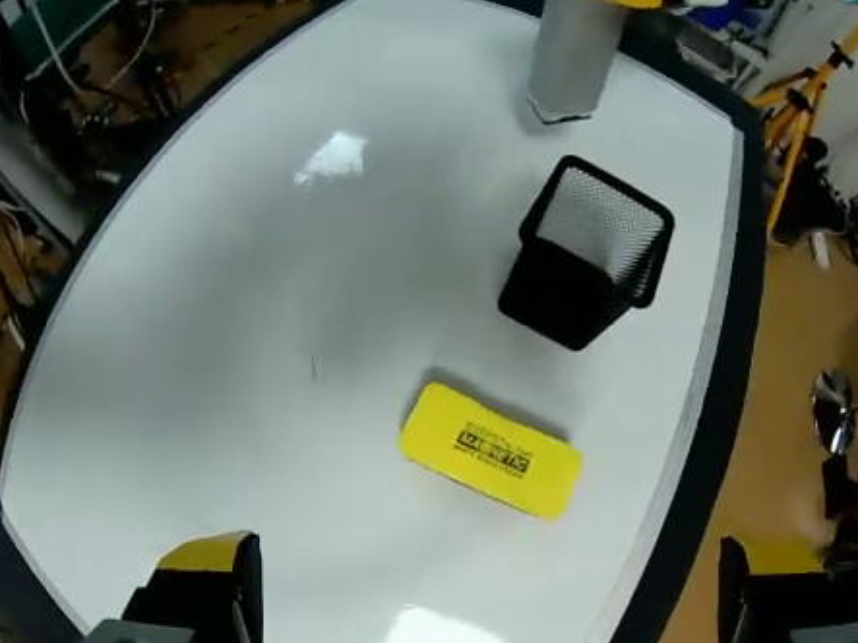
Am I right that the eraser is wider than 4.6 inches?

No.

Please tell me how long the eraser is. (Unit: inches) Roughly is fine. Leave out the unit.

4

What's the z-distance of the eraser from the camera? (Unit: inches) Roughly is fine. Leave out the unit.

10

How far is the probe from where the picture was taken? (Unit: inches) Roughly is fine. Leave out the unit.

7

